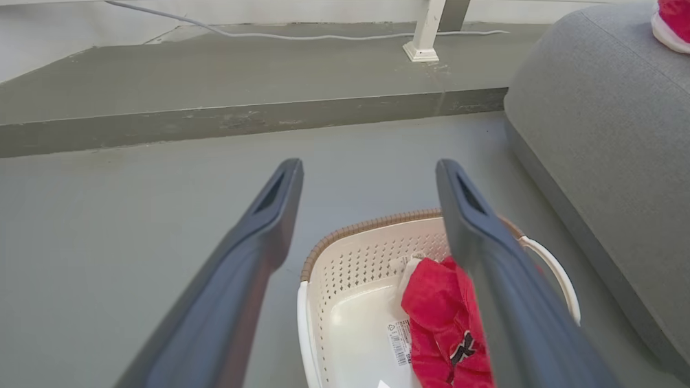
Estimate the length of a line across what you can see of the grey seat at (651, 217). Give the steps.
Real size ≈ 48.9 cm
Edges: (651, 3), (651, 350)
Size in pixels = 350 - 3 = 347 px
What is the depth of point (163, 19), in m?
0.757
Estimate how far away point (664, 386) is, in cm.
43.6
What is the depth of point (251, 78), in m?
0.693
